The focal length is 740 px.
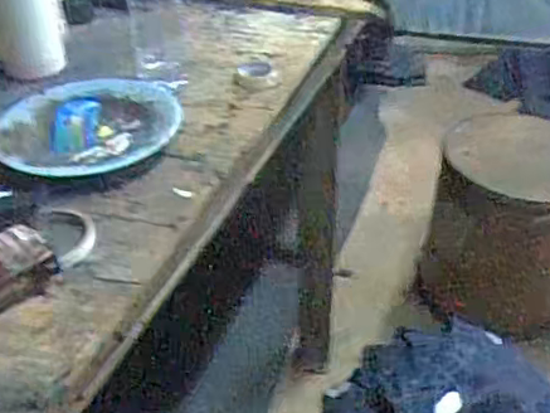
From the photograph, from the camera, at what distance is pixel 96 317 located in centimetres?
60.3

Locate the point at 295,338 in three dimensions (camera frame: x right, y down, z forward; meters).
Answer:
(0.044, 0.288, 1.623)

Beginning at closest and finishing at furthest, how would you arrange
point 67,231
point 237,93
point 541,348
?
point 67,231 < point 237,93 < point 541,348

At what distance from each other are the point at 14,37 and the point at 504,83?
1805 millimetres

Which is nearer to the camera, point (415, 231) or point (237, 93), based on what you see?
point (237, 93)

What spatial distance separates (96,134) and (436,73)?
1600 millimetres

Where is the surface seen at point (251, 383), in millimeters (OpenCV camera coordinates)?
(-52, 387, 1622)

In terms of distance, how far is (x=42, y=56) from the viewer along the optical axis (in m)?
1.019

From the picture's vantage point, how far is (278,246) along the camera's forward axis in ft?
5.442

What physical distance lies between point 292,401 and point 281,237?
357 millimetres

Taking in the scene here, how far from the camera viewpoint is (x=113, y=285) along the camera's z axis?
633mm

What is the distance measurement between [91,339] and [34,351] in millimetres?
44

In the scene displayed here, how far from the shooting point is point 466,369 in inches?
42.77

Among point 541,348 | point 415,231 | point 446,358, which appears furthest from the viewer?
point 415,231

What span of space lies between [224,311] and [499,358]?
629 millimetres

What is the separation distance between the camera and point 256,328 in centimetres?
163.4

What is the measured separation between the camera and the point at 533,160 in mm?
1617

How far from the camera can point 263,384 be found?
63.75 inches

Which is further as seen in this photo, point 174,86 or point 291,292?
point 291,292

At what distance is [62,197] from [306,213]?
3.514ft

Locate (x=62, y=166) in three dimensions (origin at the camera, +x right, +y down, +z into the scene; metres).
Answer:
(-0.216, -0.040, 0.758)

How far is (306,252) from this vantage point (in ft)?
5.797

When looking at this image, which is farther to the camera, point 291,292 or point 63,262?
point 291,292
